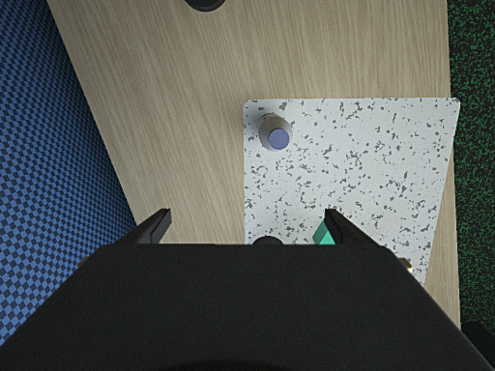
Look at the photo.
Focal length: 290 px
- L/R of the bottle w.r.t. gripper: Right
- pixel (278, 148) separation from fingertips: 0.276 metres
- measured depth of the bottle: 0.413 metres
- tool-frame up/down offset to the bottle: 0.002 metres up
